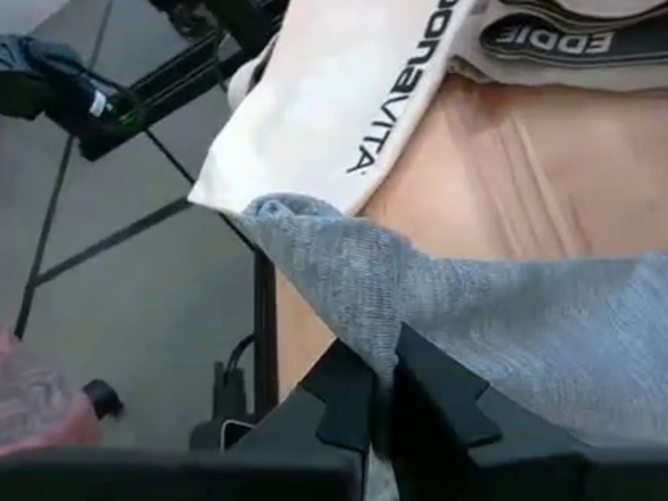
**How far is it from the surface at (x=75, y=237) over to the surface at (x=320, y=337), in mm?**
2349

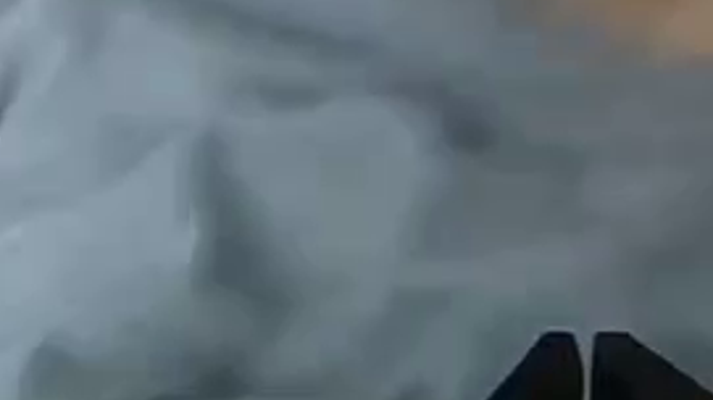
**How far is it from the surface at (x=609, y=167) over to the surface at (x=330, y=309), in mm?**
58

